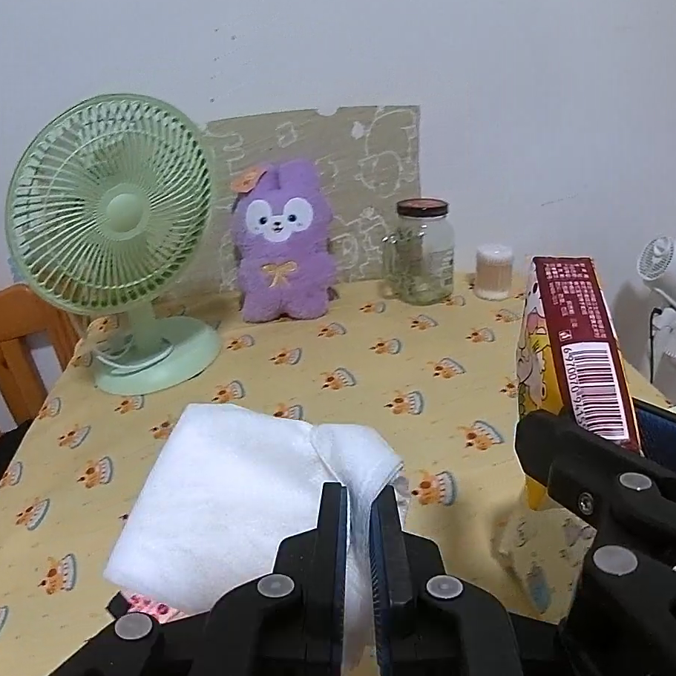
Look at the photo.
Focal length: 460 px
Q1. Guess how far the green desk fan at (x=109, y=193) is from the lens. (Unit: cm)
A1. 33.8 cm.

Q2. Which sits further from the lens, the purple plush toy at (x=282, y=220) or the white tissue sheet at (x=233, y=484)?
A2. The purple plush toy.

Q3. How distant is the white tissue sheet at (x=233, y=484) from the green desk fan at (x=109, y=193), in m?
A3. 0.337 m.

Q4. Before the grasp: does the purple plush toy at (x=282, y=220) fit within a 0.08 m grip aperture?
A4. No.

